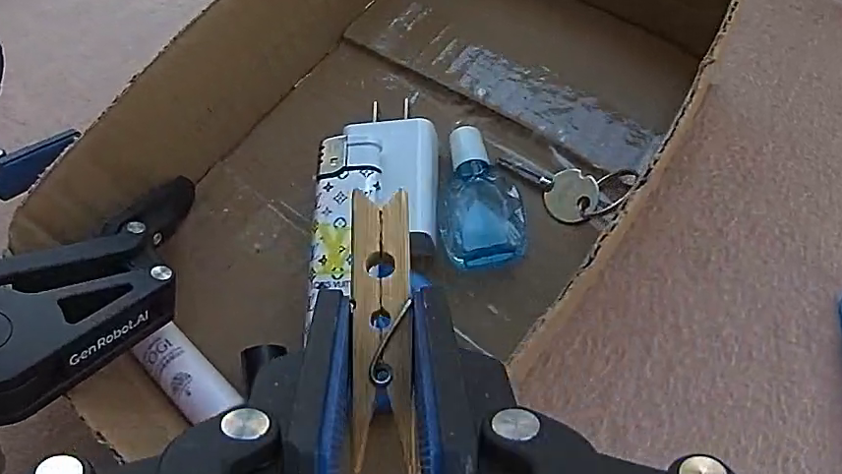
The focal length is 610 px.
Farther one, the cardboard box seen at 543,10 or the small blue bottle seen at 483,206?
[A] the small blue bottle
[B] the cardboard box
B

